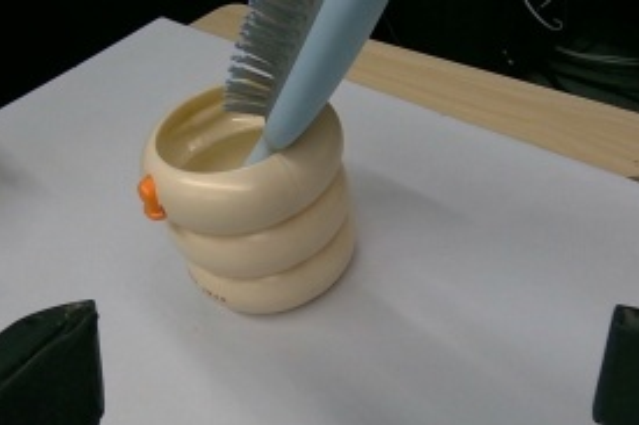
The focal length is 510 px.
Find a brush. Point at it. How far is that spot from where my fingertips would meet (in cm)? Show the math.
Where the fingertips would meet: at (336, 308), depth ~ 11.2 cm
Brush: at (303, 35), depth ~ 17.2 cm
Forward = object depth - fingertip depth = 17.2 - 11.2 = 6.0 cm
Right of the fingertips ~ -0.7 cm
Down from the fingertips ~ -9.0 cm
Straight-line distance = sqrt(forward**2 + right**2 + down**2) = sqrt(6.0**2 + (-0.7)**2 + (-9.0)**2) = 10.8 cm
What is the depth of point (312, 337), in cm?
27.7
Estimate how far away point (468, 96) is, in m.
0.426
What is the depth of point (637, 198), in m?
0.294
